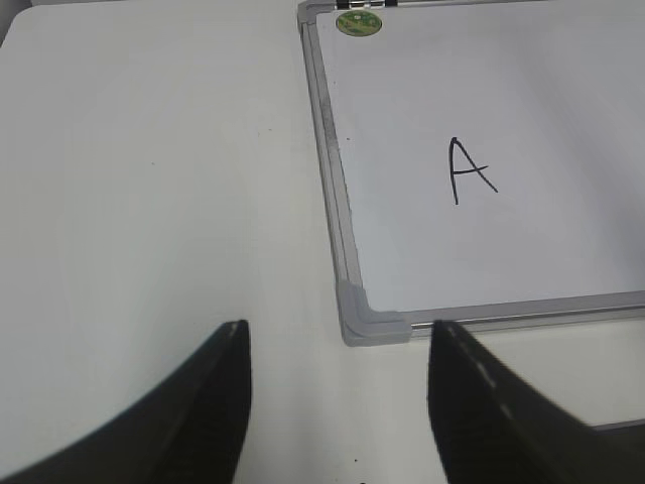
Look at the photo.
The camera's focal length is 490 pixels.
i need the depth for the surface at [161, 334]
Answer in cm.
36.8 centimetres

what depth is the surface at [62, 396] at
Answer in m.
0.340 metres

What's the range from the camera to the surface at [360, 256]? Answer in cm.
40.2 centimetres

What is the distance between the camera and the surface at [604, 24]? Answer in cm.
60.2 centimetres

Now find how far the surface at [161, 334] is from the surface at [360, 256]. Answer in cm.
16.3 centimetres

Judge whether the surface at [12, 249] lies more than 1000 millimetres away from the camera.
no

